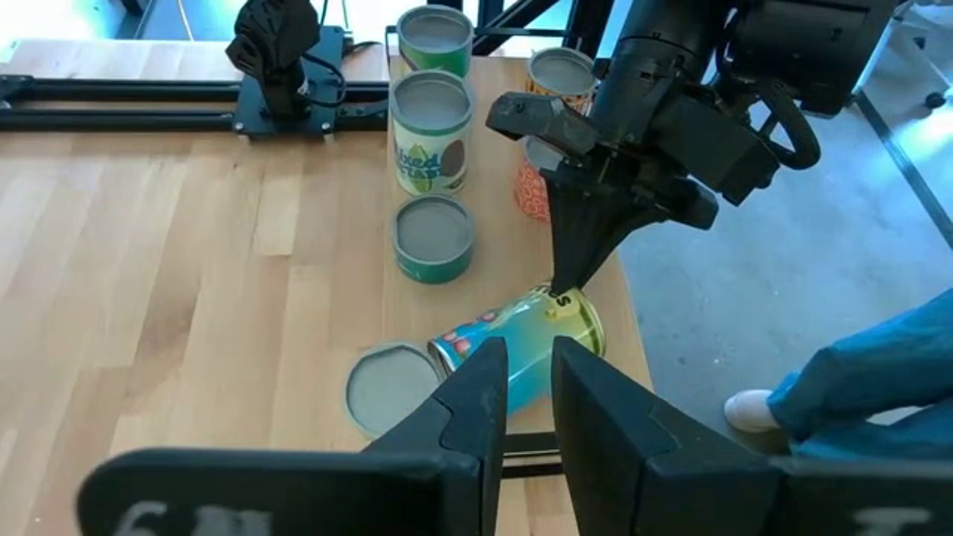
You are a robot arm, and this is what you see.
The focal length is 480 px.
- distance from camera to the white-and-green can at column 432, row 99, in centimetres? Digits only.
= 37.0
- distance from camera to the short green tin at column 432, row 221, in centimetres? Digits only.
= 38.0
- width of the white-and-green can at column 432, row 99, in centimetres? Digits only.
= 5.7
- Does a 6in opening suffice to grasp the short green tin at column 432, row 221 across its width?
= Yep.
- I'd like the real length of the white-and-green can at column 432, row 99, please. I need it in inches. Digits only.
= 3.7
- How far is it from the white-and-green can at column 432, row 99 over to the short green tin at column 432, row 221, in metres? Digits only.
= 0.094
